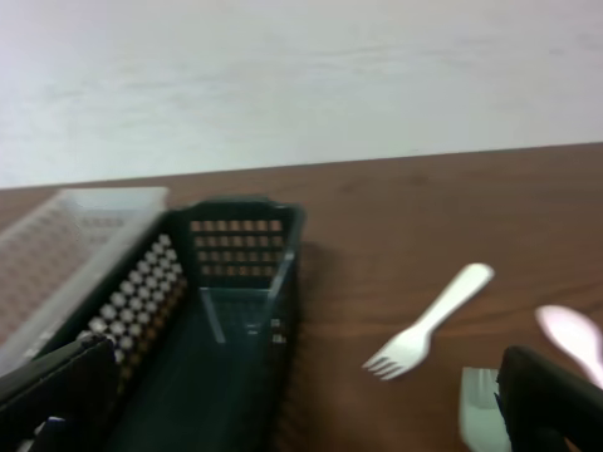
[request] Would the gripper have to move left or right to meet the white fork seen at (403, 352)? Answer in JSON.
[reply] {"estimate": "right"}
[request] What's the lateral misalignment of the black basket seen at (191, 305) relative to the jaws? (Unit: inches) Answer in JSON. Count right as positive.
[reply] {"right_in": -4.1}
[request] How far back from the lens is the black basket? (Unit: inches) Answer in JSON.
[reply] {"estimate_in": 14.5}
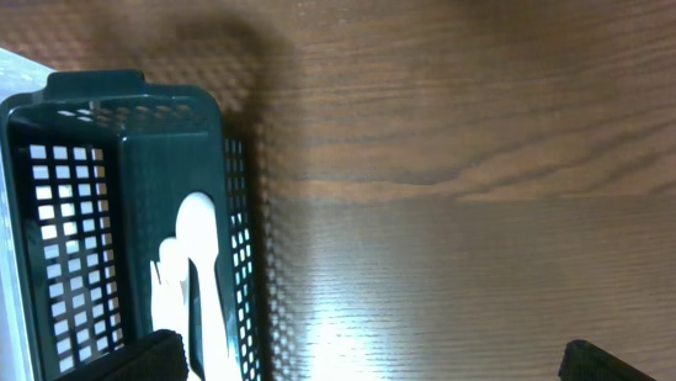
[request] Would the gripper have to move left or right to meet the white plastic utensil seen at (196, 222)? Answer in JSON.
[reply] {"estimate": "left"}
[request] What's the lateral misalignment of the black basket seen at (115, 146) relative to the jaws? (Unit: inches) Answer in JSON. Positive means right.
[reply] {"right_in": -7.5}
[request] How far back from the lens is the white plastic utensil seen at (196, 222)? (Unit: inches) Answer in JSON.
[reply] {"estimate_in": 11.8}
